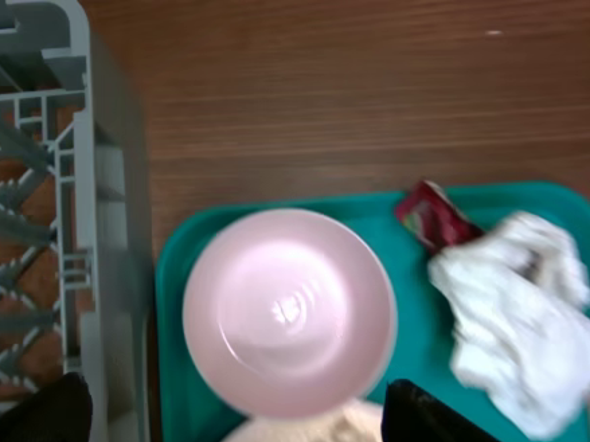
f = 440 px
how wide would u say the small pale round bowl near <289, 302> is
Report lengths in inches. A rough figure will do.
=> approximately 5 inches
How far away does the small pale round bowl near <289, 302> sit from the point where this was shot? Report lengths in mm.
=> approximately 268 millimeters
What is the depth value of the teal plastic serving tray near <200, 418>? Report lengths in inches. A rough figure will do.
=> approximately 11 inches
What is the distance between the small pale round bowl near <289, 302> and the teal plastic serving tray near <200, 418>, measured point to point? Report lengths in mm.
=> approximately 97 millimeters
